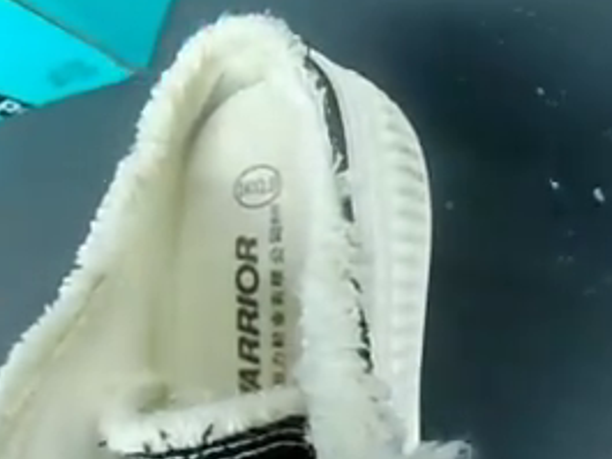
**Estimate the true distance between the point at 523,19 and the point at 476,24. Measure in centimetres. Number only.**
2.2

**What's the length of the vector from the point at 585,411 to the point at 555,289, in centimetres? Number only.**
4.9

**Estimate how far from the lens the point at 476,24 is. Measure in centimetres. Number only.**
20.4

